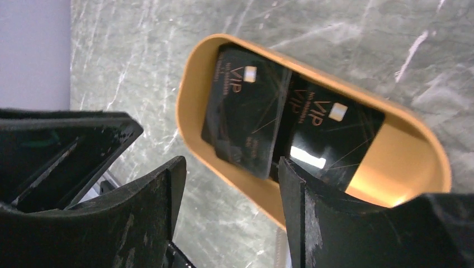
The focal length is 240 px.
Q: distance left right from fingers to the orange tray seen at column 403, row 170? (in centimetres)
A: right by 10.8
